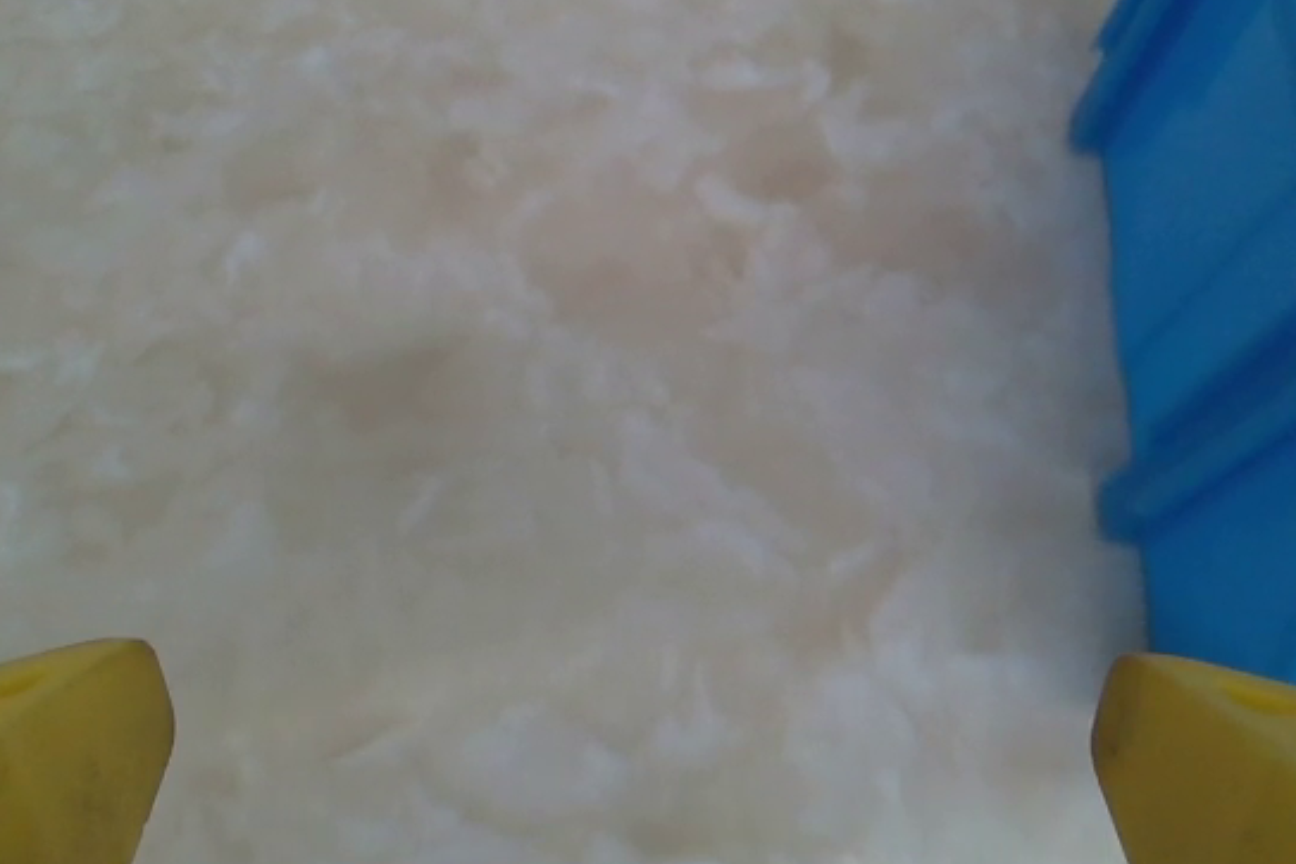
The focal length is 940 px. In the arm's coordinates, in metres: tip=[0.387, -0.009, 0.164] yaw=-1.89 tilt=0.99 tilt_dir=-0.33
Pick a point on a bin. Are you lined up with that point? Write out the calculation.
Bin: pixel (1261, 253)
Going straight down, the gripper lands at: (618, 816)
Offset right in the image: about 0.141 m
Offset up in the image: about 0.107 m
Image right, in the arm's axes = (cos(yaw), sin(yaw)) = (cos(-1.89), sin(-1.89)) = (-0.314, -0.949)
Image up, in the arm's axes = (-sin(yaw), cos(yaw)) = (0.949, -0.314)
Move = offset right * image right + offset up * image up = 0.141 * (-0.314, -0.949) + 0.107 * (0.949, -0.314) = (0.057, -0.167) m
Target = tip + move = (0.387, -0.009) + (0.057, -0.167) = (0.444, -0.176) m
Distance to move = sqrt(0.057^2 + (-0.167)^2) = 0.176 m
Lined up (within 0.02 m)? 0.176 >= 0.02, so no
